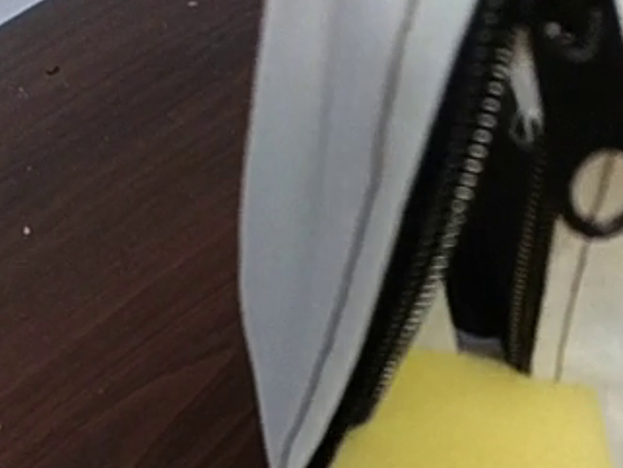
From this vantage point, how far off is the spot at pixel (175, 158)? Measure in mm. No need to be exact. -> 339
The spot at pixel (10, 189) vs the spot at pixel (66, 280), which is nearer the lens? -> spot at pixel (66, 280)
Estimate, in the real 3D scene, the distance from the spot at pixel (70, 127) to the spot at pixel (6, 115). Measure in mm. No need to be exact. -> 67
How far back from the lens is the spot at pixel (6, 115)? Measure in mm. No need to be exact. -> 408
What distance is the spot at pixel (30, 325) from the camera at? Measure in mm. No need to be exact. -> 279
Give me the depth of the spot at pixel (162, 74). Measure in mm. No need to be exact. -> 400
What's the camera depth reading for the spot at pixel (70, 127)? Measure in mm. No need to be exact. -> 380
